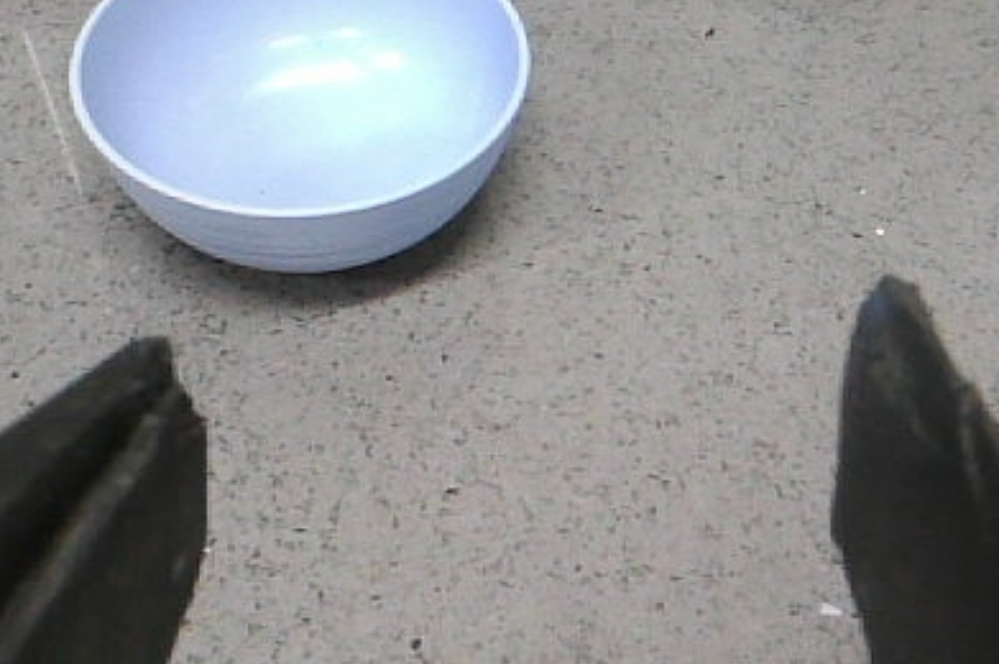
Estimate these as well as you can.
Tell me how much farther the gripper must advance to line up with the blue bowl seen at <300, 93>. 311 mm
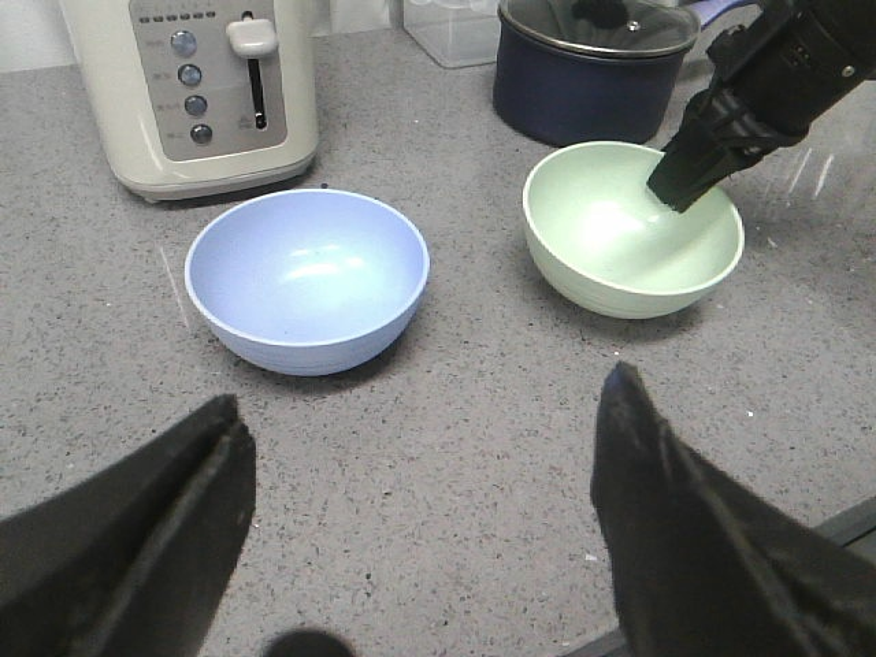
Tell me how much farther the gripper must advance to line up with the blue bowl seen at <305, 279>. 310 mm
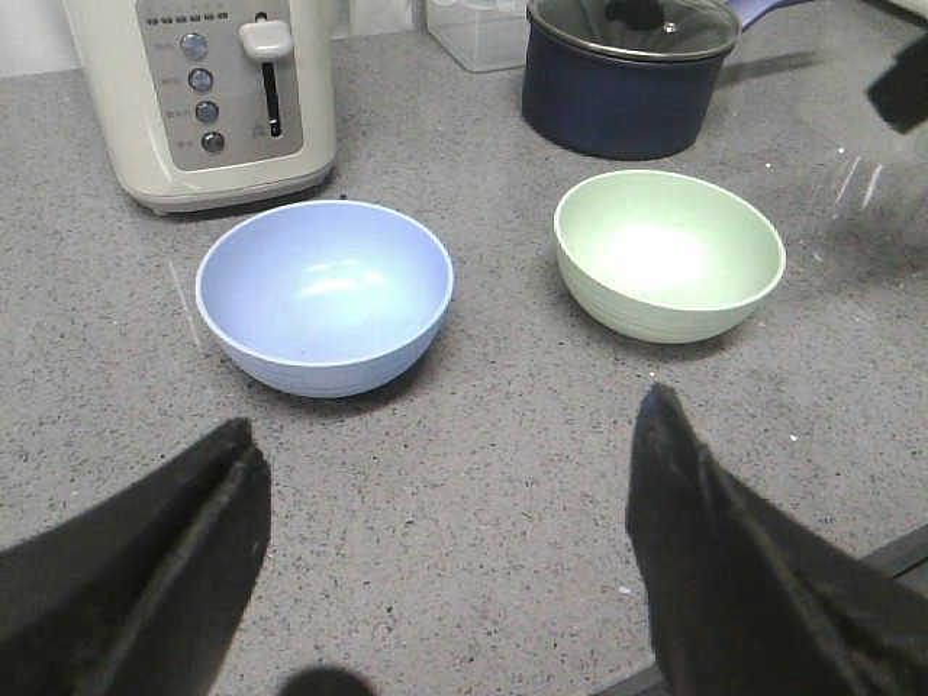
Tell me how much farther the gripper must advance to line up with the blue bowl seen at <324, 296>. 311 mm
